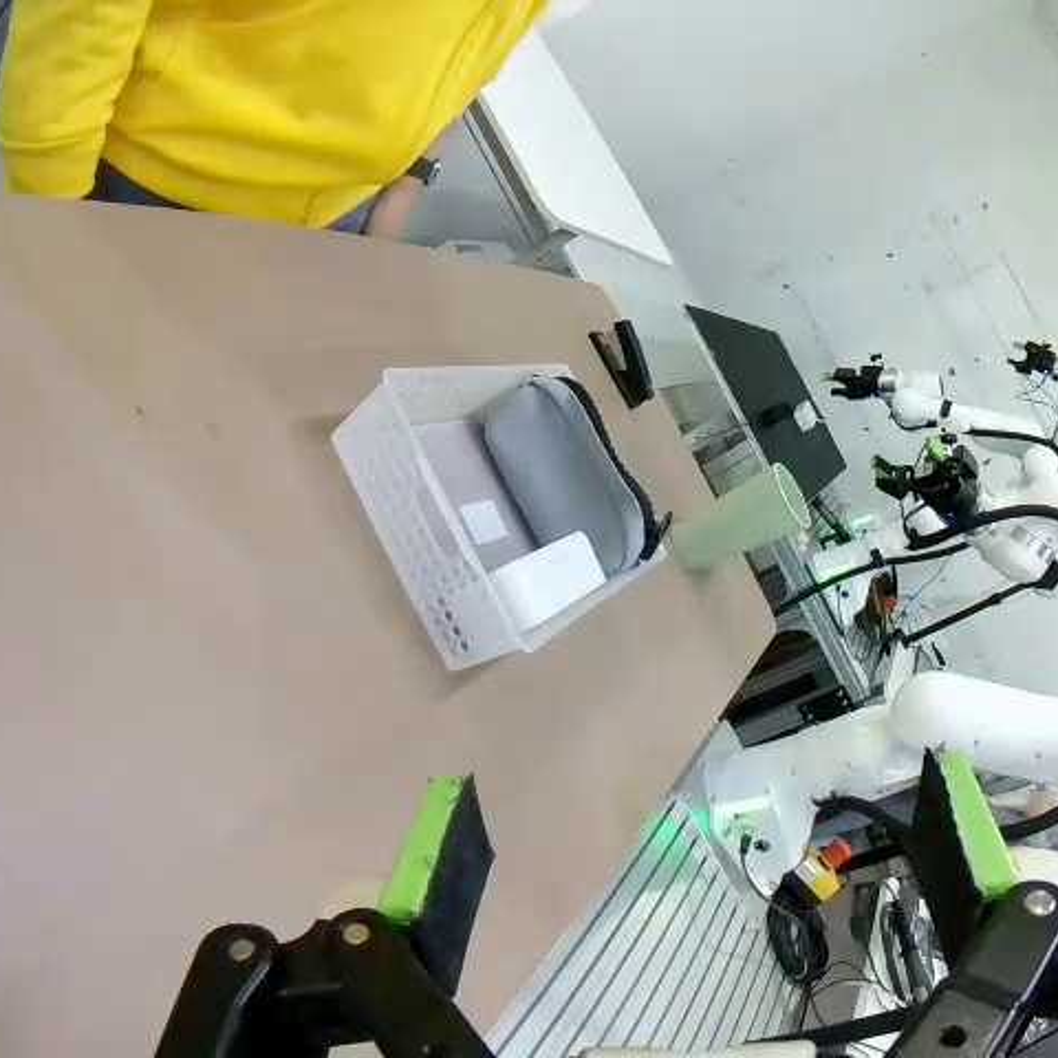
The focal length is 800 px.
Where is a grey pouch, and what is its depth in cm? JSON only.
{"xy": [547, 441], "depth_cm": 69.9}
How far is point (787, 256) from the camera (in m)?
2.859
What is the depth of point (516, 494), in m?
0.710
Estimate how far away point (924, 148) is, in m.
2.553
